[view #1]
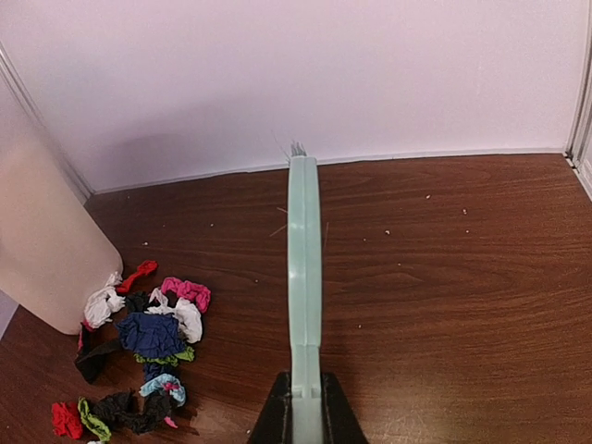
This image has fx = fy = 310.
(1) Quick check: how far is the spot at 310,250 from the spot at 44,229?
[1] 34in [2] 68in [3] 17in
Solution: 3
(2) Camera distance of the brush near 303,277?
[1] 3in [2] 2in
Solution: 1
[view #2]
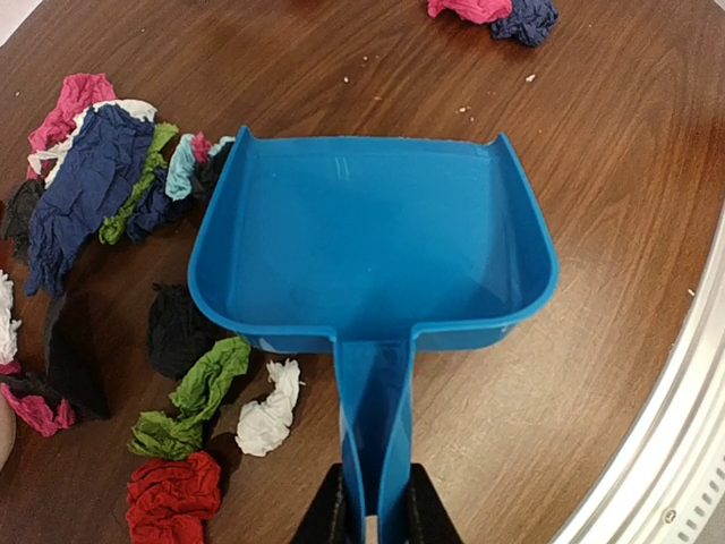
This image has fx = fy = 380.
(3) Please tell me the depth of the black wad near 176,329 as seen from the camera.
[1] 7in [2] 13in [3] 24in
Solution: 1
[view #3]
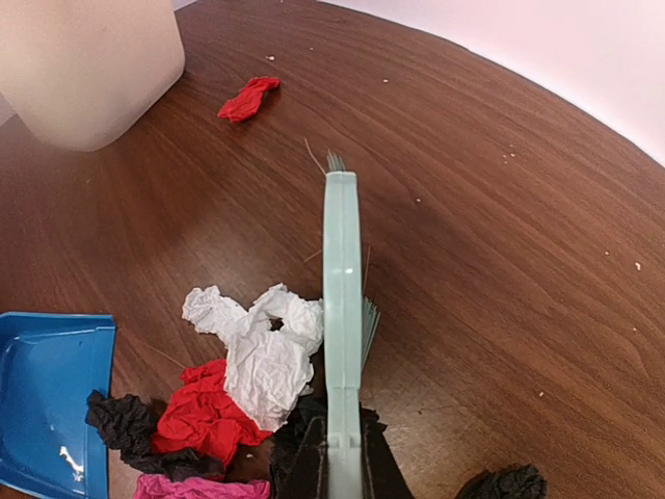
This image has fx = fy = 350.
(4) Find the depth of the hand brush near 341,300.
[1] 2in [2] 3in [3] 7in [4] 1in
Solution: 2
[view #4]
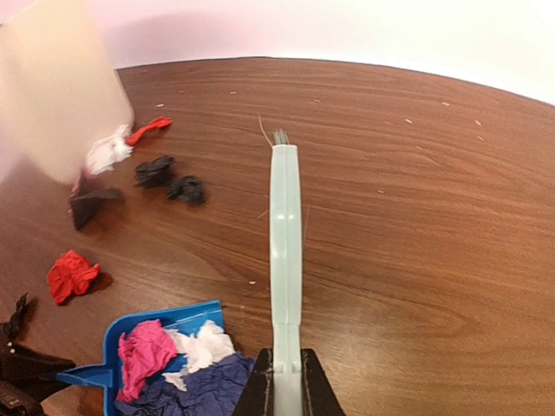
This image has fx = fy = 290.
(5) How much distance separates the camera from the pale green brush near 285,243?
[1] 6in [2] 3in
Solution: 2
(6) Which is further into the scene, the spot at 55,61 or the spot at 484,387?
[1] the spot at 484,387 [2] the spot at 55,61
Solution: 2
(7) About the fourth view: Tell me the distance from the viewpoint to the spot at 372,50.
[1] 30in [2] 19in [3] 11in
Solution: 2
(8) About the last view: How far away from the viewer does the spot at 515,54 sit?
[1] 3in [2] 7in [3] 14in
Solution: 3
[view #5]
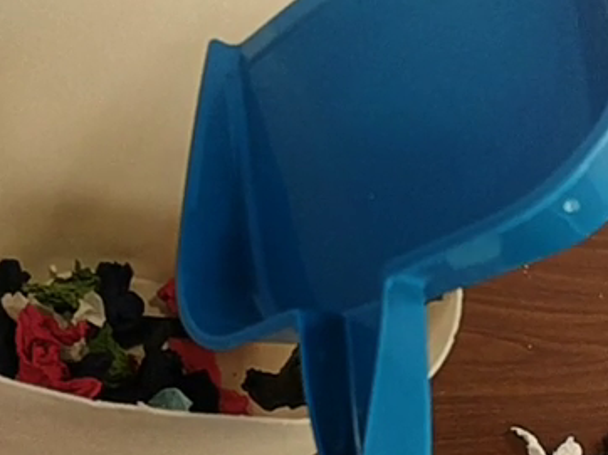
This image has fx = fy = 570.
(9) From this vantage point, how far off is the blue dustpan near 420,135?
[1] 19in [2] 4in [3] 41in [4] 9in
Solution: 2
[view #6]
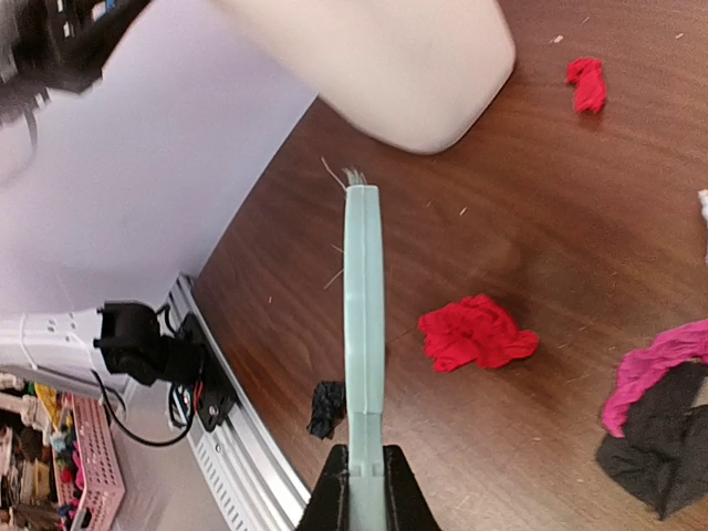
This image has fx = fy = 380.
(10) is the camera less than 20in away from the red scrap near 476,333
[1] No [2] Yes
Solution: 2
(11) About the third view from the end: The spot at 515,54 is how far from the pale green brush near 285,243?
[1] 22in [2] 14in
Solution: 1
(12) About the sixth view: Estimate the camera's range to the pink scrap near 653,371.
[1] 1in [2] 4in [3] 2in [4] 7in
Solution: 4
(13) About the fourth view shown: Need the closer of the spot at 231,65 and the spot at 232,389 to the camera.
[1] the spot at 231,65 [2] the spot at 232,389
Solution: 2
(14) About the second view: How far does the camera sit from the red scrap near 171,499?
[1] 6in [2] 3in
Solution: 1
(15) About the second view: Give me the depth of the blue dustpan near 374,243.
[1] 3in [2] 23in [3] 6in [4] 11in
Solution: 3
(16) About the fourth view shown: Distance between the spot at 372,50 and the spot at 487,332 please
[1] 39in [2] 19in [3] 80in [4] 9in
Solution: 2
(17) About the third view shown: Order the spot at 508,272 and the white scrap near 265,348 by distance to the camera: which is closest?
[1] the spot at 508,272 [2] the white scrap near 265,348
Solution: 2
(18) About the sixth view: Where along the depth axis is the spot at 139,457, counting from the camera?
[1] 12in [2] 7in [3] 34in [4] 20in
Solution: 4
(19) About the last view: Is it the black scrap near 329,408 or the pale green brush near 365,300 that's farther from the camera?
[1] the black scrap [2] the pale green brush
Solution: 1
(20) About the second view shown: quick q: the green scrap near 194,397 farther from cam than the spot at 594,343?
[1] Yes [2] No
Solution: 2
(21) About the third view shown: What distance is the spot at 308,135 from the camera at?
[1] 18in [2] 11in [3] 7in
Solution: 2
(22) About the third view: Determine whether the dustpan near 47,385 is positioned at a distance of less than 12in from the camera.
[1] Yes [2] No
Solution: 1
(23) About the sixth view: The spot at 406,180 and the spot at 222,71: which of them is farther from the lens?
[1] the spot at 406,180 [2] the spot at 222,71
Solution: 2
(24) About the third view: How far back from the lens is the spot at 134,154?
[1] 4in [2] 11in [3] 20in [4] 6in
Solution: 2
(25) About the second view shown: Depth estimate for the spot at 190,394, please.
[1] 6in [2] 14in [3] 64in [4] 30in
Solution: 1
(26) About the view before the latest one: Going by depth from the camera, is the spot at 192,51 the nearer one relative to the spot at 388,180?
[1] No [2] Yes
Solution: 1
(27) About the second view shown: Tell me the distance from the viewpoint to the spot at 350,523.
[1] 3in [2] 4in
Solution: 1
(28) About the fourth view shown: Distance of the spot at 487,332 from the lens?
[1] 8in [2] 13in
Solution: 1
